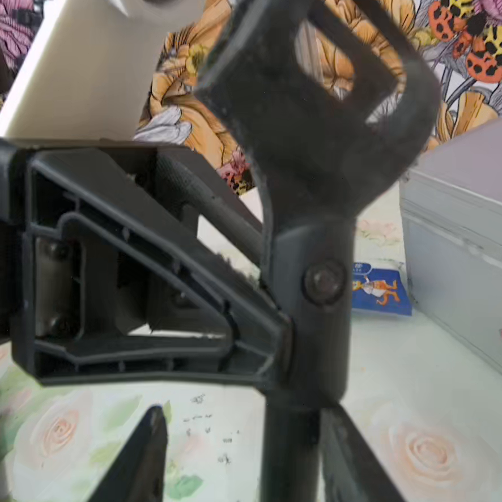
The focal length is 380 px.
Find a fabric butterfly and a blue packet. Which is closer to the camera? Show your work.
Fabric butterfly: at (496, 47), depth ≈ 47.8 cm
Blue packet: at (379, 293), depth ≈ 41.0 cm
Comparison: 41.0 < 47.8
Closer: blue packet
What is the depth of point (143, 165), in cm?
13.4
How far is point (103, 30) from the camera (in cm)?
12.3
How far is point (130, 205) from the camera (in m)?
0.101
